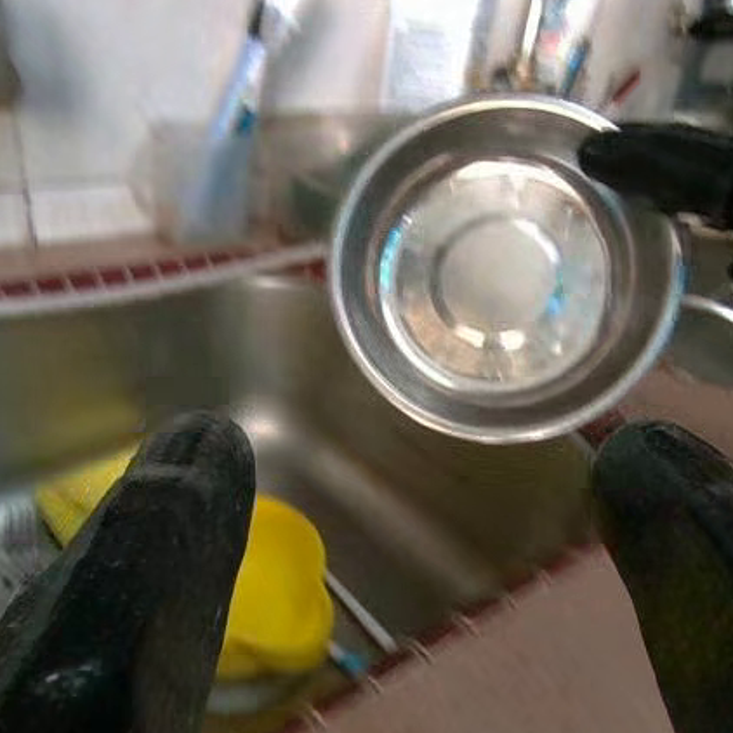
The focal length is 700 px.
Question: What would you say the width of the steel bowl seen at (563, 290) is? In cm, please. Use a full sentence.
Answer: The span of the steel bowl seen at (563, 290) from edge to edge is 13 cm.

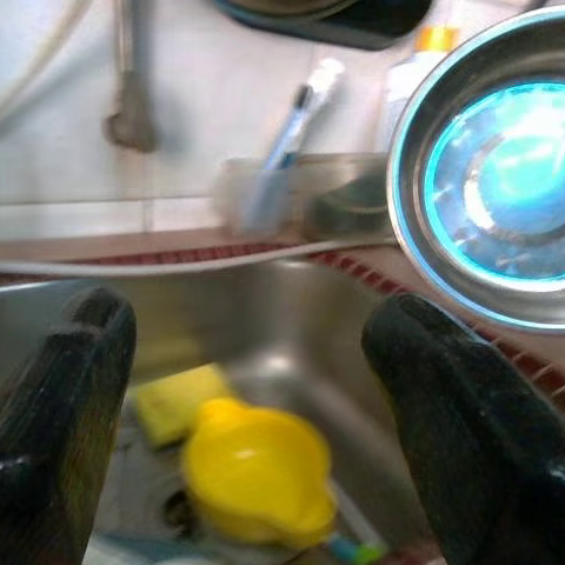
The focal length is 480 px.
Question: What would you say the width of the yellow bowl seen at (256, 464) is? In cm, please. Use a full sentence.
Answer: The span of the yellow bowl seen at (256, 464) from edge to edge is 12 cm.

